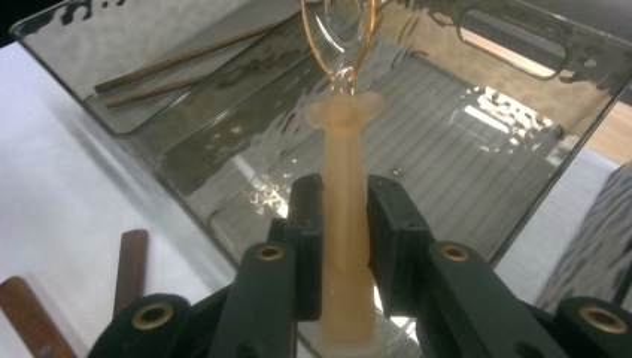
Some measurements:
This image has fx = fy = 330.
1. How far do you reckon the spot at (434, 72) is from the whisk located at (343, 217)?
Approx. 26.6 centimetres.
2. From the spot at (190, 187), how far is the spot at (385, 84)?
Approx. 19.4 centimetres.
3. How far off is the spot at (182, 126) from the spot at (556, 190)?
Approx. 26.4 centimetres.
